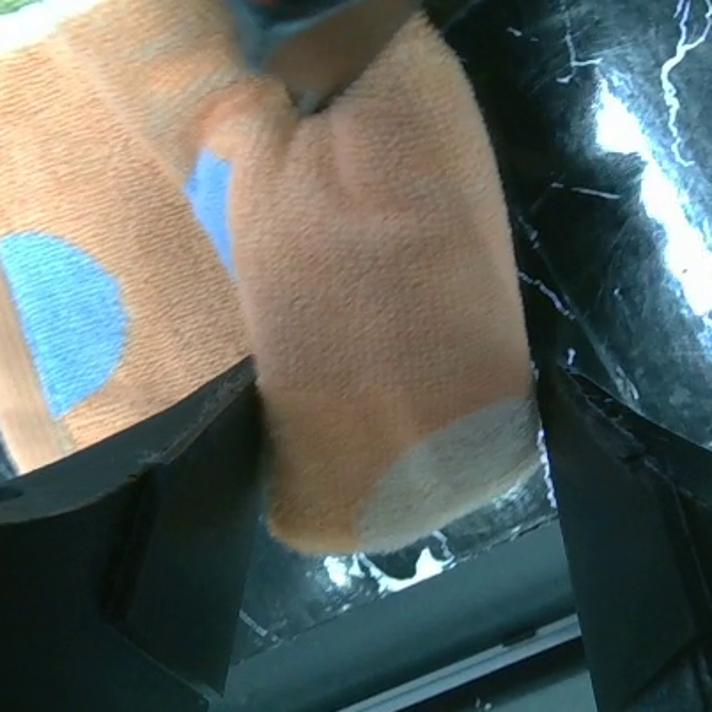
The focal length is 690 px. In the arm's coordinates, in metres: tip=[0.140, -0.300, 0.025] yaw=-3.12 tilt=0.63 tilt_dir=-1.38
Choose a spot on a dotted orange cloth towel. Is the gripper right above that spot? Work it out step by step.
Dotted orange cloth towel: at (133, 220)
Going straight down, the gripper lands at: (408, 382)
Error right in the image ≈ -0.062 m
Error up in the image ≈ 0.033 m
Image right, in the arm's axes = (cos(yaw), sin(yaw)) = (cos(-3.12), sin(-3.12)) = (-1.000, -0.022)
Image up, in the arm's axes = (-sin(yaw), cos(yaw)) = (0.022, -1.000)
Move = error right × image right + error up × image up = -0.062 × (-1.000, -0.022) + 0.033 × (0.022, -1.000) = (0.063, -0.032) m
Target = tip + move = (0.140, -0.300) + (0.063, -0.032) = (0.203, -0.332) m
Length of the move = √(0.063² + (-0.032)²) = 0.071 m
Lined up (within 0.02 m)? 0.071 ≥ 0.02, so no
